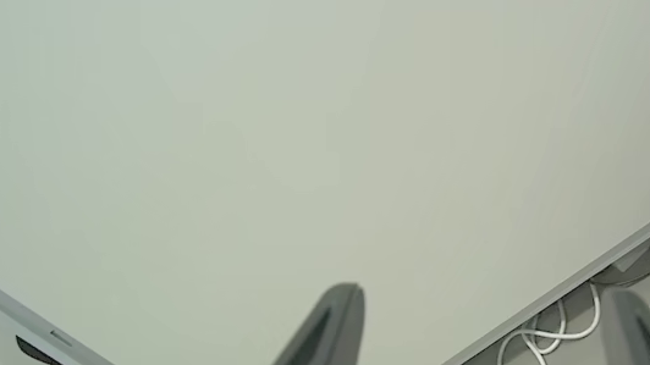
The distance between the lens and pixel (572,172) is 725 mm.
From where the picture was taken, pixel (203,198) is about 828 mm away.
By my estimate, pixel (191,39) is 744 mm from the camera.
The vector from pixel (359,227) to pixel (593,26) has a length of 382 mm.
The depth of pixel (562,6) is 650 mm.
From the viewpoint of this photo, pixel (593,26) is 650 mm away.
By my estimate, pixel (359,227) is 808 mm from the camera.
The camera sees pixel (637,88) at a depth of 667 mm.
